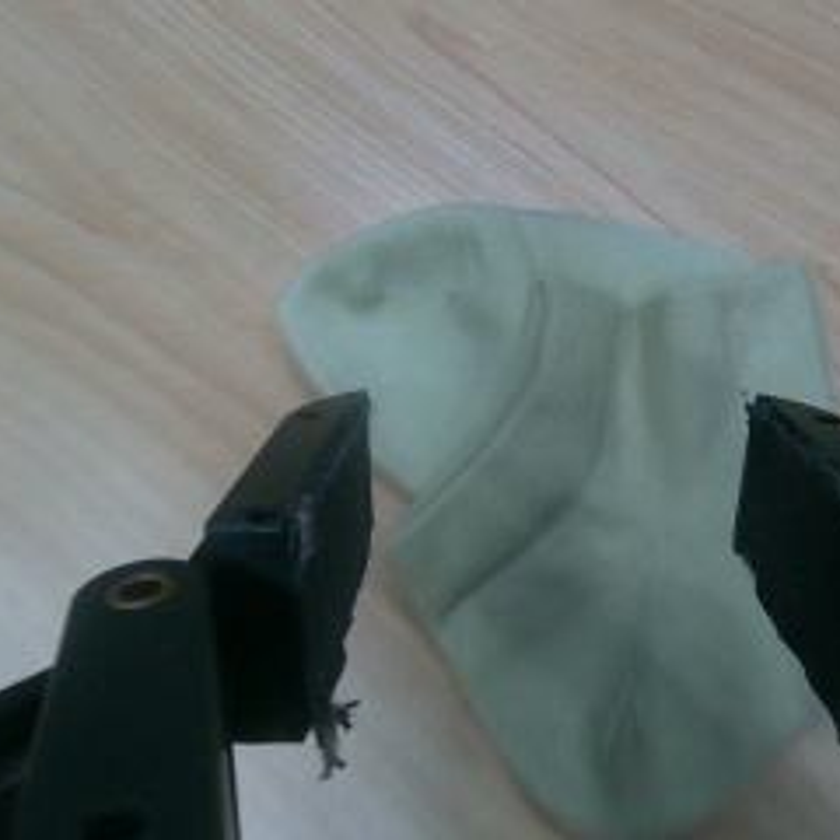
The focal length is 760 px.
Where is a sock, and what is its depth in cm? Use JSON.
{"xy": [561, 341], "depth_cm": 14.3}
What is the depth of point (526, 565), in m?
0.132
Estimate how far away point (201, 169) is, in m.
0.178
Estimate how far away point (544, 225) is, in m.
0.166
